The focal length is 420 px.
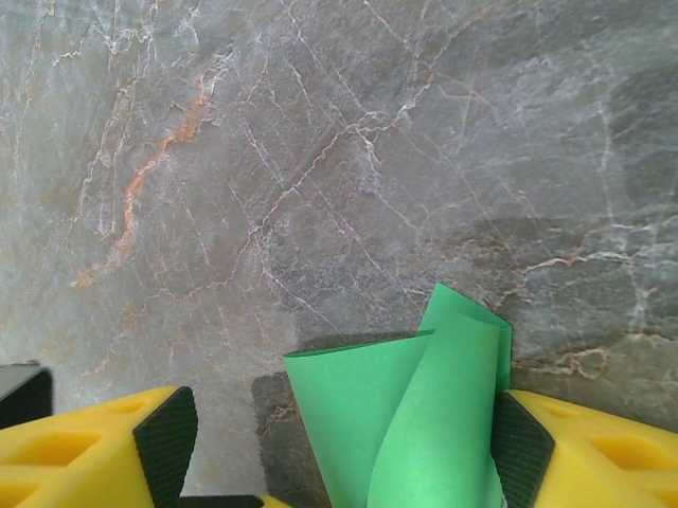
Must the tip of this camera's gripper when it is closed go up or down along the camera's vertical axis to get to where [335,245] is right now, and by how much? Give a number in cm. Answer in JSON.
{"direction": "up", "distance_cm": 3.7}

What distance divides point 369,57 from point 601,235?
6.1 centimetres

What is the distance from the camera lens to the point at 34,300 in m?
0.295

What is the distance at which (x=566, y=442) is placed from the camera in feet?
0.216

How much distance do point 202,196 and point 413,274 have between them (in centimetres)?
8.3

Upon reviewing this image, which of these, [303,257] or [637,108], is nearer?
[637,108]

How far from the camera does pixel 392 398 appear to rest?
108 mm

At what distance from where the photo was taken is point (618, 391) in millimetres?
77

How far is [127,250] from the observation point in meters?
0.187

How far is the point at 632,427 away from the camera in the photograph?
0.071 metres

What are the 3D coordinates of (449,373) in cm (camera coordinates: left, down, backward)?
(-2.3, 2.7, -9.1)

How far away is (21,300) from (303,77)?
32.7 centimetres

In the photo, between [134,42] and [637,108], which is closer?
[637,108]

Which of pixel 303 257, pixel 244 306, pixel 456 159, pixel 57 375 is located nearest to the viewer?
pixel 456 159

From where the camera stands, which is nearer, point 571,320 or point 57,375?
point 571,320

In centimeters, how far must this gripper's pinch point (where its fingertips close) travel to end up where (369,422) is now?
2.5

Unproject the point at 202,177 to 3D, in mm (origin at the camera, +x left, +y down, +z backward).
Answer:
(48, -25, -141)

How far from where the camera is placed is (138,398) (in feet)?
0.272

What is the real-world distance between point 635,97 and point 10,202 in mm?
347

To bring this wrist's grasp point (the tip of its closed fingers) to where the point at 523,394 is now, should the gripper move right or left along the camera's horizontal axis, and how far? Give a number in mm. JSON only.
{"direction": "right", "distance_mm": 37}

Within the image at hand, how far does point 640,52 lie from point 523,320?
51 mm

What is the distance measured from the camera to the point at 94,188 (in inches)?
7.64

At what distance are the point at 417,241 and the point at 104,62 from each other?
0.494 feet

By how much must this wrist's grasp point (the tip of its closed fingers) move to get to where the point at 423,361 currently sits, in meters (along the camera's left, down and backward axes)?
(-0.018, -0.009, -0.003)

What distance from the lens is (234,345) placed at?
0.497 feet

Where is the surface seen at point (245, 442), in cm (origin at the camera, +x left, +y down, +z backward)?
(3.9, 7.6, -16.3)

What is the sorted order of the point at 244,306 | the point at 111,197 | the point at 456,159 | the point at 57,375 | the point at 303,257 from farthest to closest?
the point at 57,375
the point at 111,197
the point at 244,306
the point at 303,257
the point at 456,159
